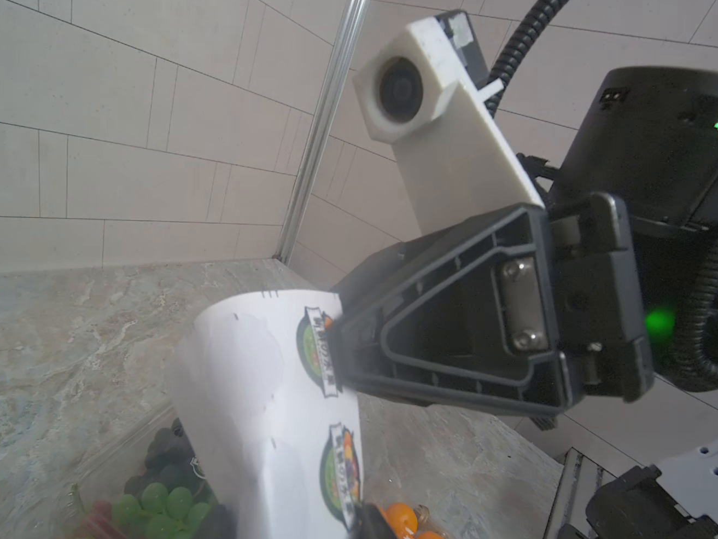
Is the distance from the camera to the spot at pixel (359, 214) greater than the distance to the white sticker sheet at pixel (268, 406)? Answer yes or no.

Yes

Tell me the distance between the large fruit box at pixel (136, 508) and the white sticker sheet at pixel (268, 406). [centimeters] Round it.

23 centimeters

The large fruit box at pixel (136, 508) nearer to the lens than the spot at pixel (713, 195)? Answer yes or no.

No

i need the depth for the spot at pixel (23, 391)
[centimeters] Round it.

31 centimeters

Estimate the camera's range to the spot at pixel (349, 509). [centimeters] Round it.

8 centimeters

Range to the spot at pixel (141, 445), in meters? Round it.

0.31 meters

